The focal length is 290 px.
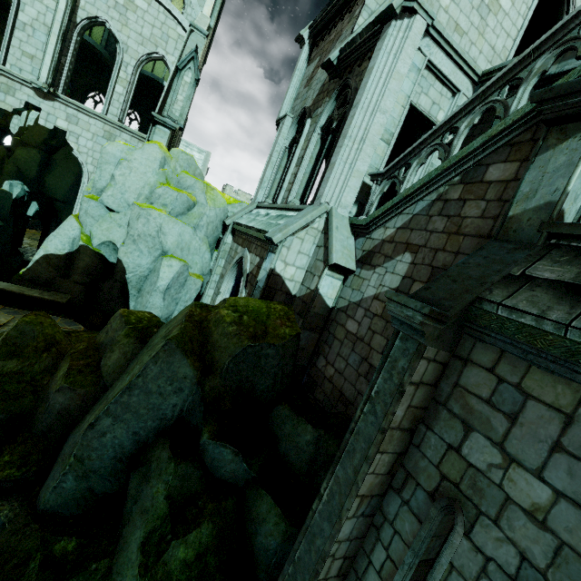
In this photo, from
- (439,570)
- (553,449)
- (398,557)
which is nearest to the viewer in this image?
(553,449)

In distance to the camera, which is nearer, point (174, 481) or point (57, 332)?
point (174, 481)

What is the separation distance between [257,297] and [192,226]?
6.66 m

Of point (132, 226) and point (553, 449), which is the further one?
point (132, 226)

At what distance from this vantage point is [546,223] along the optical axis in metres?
3.73

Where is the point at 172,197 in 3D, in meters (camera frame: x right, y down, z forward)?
(-5.10, -4.04, 12.61)

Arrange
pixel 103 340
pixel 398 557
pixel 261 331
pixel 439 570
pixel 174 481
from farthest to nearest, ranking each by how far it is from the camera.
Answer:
1. pixel 103 340
2. pixel 261 331
3. pixel 174 481
4. pixel 398 557
5. pixel 439 570

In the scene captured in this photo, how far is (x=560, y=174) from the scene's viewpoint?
3777 mm

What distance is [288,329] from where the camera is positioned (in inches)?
250

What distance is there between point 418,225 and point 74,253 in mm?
13992

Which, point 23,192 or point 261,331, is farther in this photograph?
point 23,192

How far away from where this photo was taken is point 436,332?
3.42 metres

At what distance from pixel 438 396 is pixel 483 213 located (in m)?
3.28

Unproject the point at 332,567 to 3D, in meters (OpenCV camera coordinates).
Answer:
(0.57, 3.75, 3.93)

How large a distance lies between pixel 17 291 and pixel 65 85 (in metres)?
12.0

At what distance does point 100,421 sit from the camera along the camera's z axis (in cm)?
494

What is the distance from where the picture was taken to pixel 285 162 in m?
13.4

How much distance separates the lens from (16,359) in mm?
6242

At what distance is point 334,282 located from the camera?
769 cm

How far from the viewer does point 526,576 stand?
102 inches

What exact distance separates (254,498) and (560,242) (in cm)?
598

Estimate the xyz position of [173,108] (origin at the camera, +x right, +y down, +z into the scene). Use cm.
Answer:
(-552, -861, 1374)

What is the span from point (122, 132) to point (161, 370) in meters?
17.5
